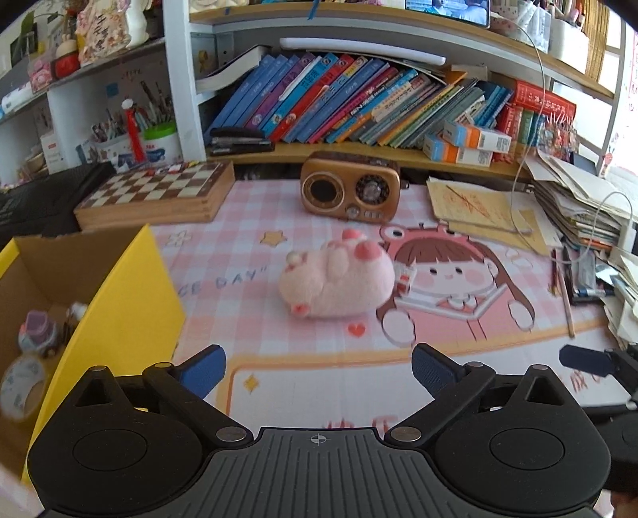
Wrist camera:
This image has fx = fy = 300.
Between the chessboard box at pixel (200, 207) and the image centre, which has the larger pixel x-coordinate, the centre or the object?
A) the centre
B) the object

A

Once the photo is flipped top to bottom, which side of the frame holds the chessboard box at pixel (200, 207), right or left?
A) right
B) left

B

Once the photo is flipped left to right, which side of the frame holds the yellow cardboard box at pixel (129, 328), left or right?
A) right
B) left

A

